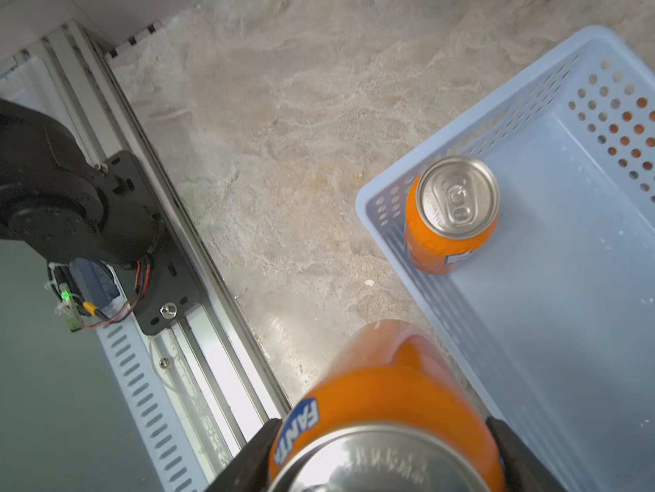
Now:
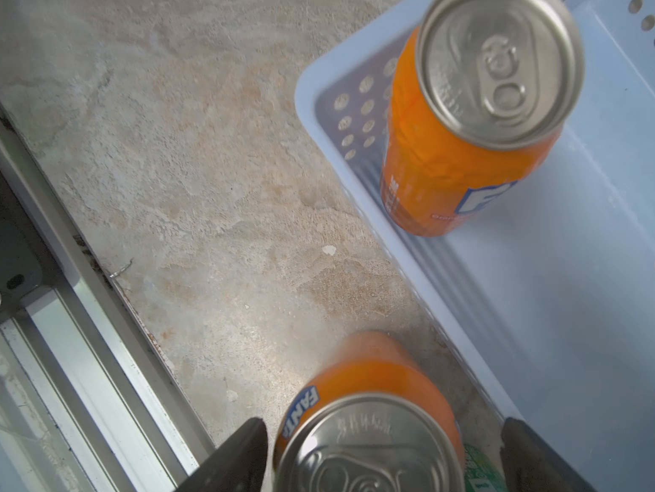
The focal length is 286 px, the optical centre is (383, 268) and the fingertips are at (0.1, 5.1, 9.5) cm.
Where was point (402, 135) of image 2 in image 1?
[411, 228]
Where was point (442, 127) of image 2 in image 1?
[428, 229]
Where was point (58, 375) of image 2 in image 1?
[202, 358]
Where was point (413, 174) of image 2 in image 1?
[418, 245]
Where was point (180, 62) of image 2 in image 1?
[279, 164]
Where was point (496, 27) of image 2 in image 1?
[457, 180]
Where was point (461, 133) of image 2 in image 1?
[437, 232]
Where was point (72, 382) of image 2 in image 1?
[209, 363]
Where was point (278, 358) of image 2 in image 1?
[334, 354]
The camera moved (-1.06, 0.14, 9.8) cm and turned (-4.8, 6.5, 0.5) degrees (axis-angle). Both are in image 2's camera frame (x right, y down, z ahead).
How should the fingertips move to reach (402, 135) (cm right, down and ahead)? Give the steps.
In image 1: (411, 228)
Lens distortion: small
With the camera's turn undone = (411, 228) rotated by (4.8, -6.5, -0.5) degrees = (378, 203)
Shift in y = 203 - 135 = 68 px
Pixels from centre = 203 - 268 = -65 px
Depth = (focal length × move down - pixels from centre × move ahead) / shift = (286 × 0.14 - (-65) × 9.8) / 68 = (40.04 - (-637)) / 68 = 677.04 / 68 = 10.0 cm
Right of the camera ≈ 0.7 cm
Down from the camera ≈ -4.3 cm
From the fingertips = (right, down, depth) - fingertips = (0.7, -4.3, 10.0) - (0.1, 5.1, 9.5) = (0.6, -9.4, 0.5) cm
Is that point where the fingertips would close? no
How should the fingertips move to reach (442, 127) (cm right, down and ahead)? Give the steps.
In image 1: (428, 229)
Lens distortion: small
With the camera's turn undone = (428, 229) rotated by (4.8, -6.5, -0.5) degrees = (395, 205)
Shift in y = 205 - 127 = 78 px
Pixels from centre = 205 - 268 = -63 px
Depth = (focal length × move down - pixels from centre × move ahead) / shift = (286 × 0.14 - (-63) × 9.8) / 78 = (40.04 - (-617.4)) / 78 = 657.44 / 78 = 8.4 cm
Right of the camera ≈ 1.8 cm
Down from the camera ≈ -3.9 cm
From the fingertips = (right, down, depth) - fingertips = (1.8, -3.9, 8.4) - (0.1, 5.1, 9.5) = (1.7, -9.0, -1.1) cm
Is that point where the fingertips would close? no
